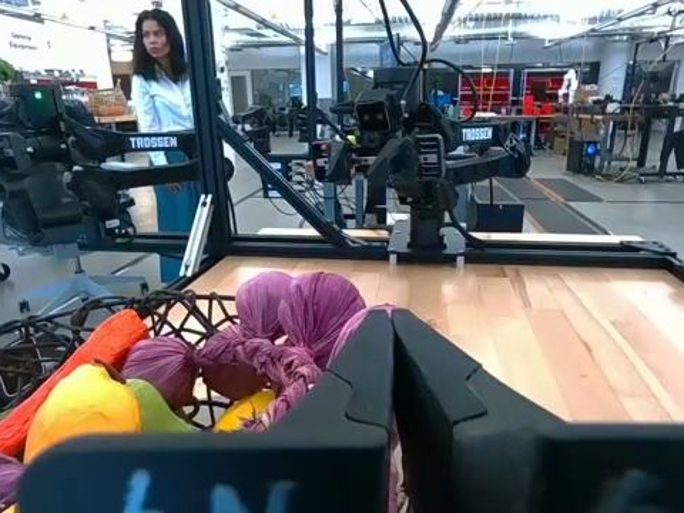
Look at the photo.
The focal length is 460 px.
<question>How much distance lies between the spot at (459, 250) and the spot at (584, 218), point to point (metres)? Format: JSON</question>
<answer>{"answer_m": 3.842}</answer>
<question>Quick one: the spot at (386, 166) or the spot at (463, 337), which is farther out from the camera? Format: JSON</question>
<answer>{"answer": "spot at (386, 166)"}</answer>
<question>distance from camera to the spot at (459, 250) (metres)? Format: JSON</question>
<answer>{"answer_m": 0.746}</answer>
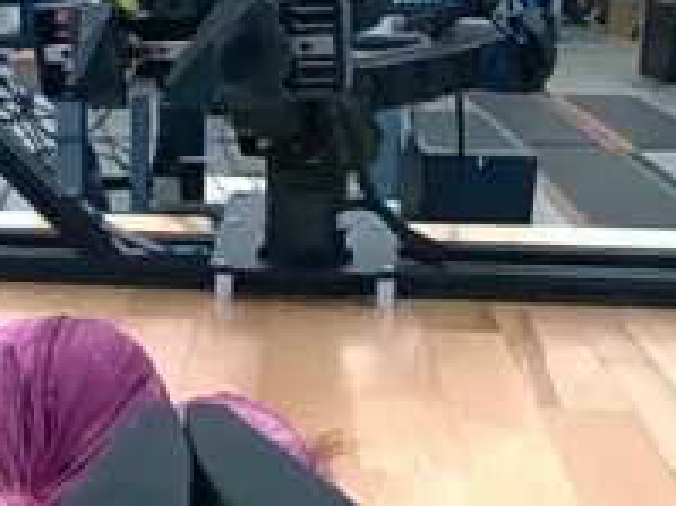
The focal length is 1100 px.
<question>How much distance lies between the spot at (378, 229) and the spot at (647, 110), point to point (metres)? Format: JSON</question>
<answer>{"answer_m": 5.102}</answer>
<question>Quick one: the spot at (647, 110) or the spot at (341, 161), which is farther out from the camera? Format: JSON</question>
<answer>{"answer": "spot at (647, 110)"}</answer>
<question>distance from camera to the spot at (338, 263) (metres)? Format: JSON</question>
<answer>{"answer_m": 0.770}</answer>
